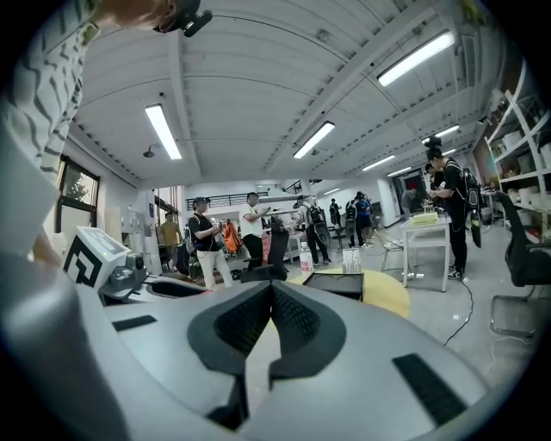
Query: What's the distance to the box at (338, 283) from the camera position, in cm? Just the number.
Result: 46
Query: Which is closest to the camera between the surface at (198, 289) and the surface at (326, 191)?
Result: surface at (198, 289)
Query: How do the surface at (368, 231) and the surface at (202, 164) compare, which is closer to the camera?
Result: surface at (202, 164)
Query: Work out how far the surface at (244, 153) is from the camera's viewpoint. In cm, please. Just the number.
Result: 290
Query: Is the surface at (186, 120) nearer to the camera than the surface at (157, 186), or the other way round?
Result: surface at (186, 120)
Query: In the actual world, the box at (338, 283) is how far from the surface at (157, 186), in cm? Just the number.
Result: 436
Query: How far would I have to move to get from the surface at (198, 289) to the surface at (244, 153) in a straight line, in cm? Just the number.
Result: 327
